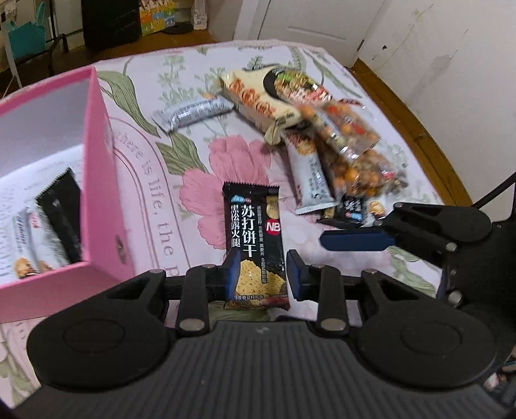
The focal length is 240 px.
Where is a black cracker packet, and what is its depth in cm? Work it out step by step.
Position in the image: (251, 207)
Edge pixels: (226, 246), (282, 244)
Size in pixels = √((282 - 226)² + (246 - 244)²) = 56 px
True size ≈ 5.4 cm
Depth = focal length · true size / size in pixels = 240 · 5.4 / 56 = 23.1 cm
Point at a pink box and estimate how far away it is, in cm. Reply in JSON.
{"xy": [76, 103], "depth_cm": 19.4}
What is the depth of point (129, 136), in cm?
26.7
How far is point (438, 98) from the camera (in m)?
1.117
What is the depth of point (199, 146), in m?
0.280
